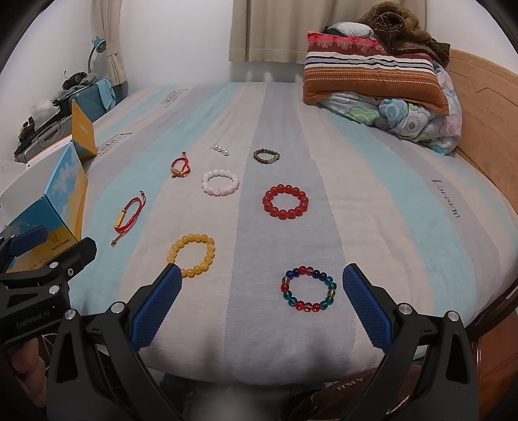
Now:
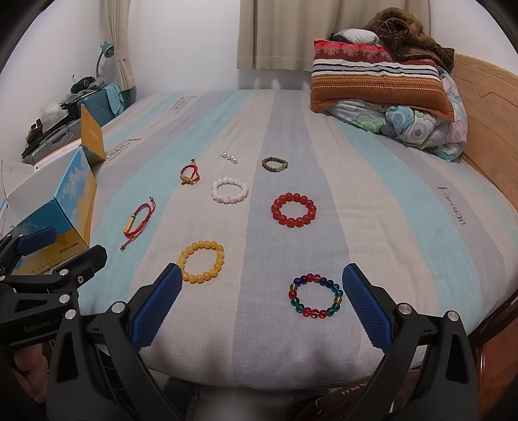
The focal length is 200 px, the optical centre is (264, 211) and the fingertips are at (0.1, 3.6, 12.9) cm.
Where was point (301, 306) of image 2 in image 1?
[294, 299]
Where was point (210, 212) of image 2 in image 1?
[200, 205]
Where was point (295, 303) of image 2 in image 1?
[287, 297]
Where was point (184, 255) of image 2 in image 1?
[174, 249]
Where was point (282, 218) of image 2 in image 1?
[273, 210]
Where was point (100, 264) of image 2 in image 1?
[89, 256]
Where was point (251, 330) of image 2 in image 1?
[243, 325]
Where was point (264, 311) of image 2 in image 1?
[256, 305]
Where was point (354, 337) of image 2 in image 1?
[347, 331]
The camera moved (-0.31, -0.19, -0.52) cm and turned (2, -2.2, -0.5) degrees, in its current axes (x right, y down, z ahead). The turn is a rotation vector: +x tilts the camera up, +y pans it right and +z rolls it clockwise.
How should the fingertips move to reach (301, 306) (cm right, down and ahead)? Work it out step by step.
Same point in image 1: (294, 299)
Lens distortion: small
Without the rotation = (294, 299) rotated by (-2, 2.2, 0.5) degrees = (302, 308)
Parallax in y = 308 - 306 = 2 px, too small to triangulate
Estimated depth ≈ 20.9 cm
Right of the camera ≈ 4.2 cm
Down from the camera ≈ 10.9 cm
From the fingertips = (right, down, depth) - fingertips = (4.2, 10.9, 20.9) - (0.1, 3.6, 12.9) = (4.1, 7.3, 8.0) cm
Would closing now pinch that exact spot? no
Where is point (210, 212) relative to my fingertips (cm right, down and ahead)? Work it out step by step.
Same point in image 1: (200, 205)
Lens distortion: small
Without the rotation = (200, 205) rotated by (-2, 2.2, 0.5) degrees = (208, 211)
Parallax in x = 208 - 210 = -2 px, too small to triangulate
Estimated depth ≈ 32.1 cm
Right of the camera ≈ -9.0 cm
Down from the camera ≈ 0.1 cm
From the fingertips = (right, down, depth) - fingertips = (-9.0, 0.1, 32.1) - (0.1, 3.6, 12.9) = (-9.1, -3.5, 19.2) cm
Would closing now pinch that exact spot? no
